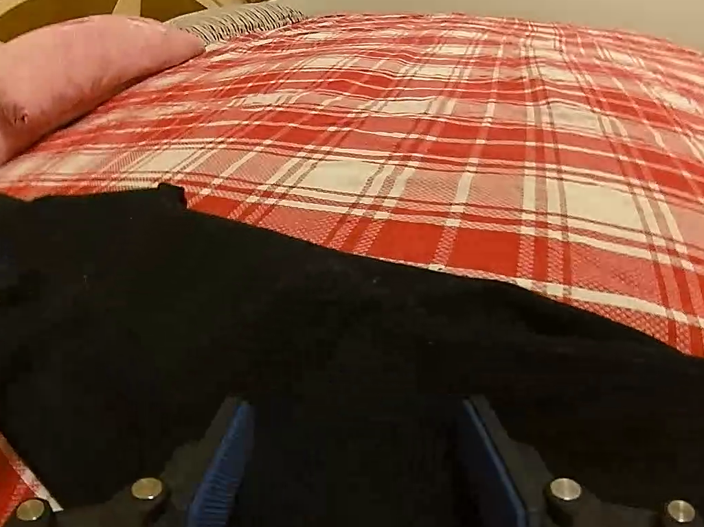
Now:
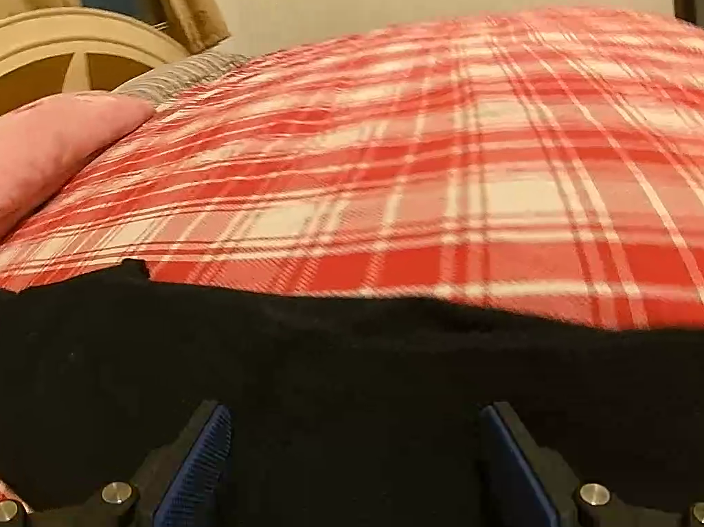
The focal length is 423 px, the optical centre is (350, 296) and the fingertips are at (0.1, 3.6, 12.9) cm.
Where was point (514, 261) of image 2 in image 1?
[593, 267]
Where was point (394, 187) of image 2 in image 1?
[465, 167]
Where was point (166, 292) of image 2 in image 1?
[210, 228]
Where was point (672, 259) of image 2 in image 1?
out of view
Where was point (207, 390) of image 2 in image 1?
[243, 361]
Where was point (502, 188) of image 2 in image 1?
[580, 192]
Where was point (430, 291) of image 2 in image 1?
[510, 280]
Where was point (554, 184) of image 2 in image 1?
[632, 200]
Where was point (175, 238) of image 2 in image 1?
[218, 173]
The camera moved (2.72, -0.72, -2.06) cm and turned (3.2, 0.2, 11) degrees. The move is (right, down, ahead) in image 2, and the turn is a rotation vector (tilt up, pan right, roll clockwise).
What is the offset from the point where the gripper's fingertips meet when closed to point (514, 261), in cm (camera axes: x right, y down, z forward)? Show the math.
In image 1: (593, 267)
Lens distortion: too large to triangulate
Estimated depth: about 18.6 cm
Right of the camera: about 7.6 cm
Down from the camera: about -1.6 cm
From the fingertips = (right, down, depth) - fingertips = (7.6, -1.6, 18.6) - (0.1, 3.6, 12.9) = (7.5, -5.2, 5.7) cm
Is that point where the fingertips would close? no
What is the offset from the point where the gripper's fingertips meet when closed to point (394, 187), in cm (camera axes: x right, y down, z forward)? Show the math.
In image 1: (465, 167)
Lens distortion: too large to triangulate
Estimated depth: about 27.9 cm
Right of the camera: about 3.0 cm
Down from the camera: about -7.4 cm
From the fingertips = (right, down, depth) - fingertips = (3.0, -7.4, 27.9) - (0.1, 3.6, 12.9) = (2.9, -11.0, 15.0) cm
Is that point where the fingertips would close? no
